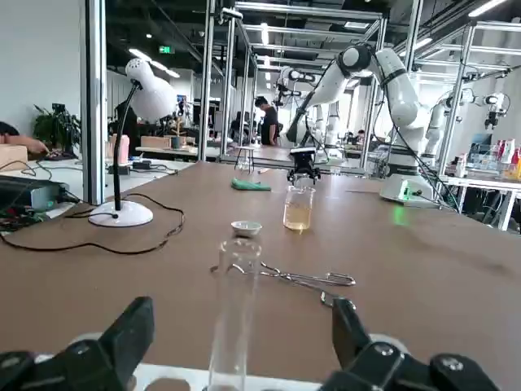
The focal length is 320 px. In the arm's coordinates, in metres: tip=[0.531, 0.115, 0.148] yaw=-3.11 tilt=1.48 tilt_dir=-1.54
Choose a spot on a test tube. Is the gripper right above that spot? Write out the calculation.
Test tube: at (239, 256)
Where the gripper would land: (245, 302)
Gap right in the picture ≈ -0.003 m
Gap up in the picture ≈ -0.003 m
Picture right, in the arm's axes = (cos(yaw), sin(yaw)) = (cos(-3.11), sin(-3.11)) = (-1.000, -0.032)
Picture up, in the arm's axes = (-sin(yaw), cos(yaw)) = (0.032, -1.000)
Move = gap right * picture right + gap up * picture up = -0.003 * (-1.000, -0.032) + (-0.003) * (0.032, -1.000) = (0.003, 0.003) m
Goal = tip + move = (0.531, 0.115) + (0.003, 0.003) = (0.534, 0.118) m
Length of the move = sqrt(0.003^2 + 0.003^2) = 0.004 m
Lined up (within 0.02 m)? 0.004 < 0.02, so yes
